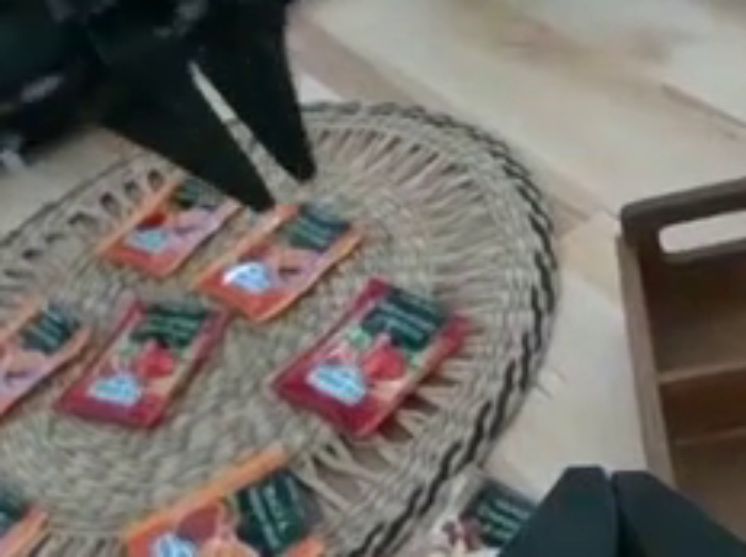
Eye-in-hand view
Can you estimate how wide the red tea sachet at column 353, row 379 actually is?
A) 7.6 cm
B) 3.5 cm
A
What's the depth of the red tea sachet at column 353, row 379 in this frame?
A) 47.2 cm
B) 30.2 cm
A
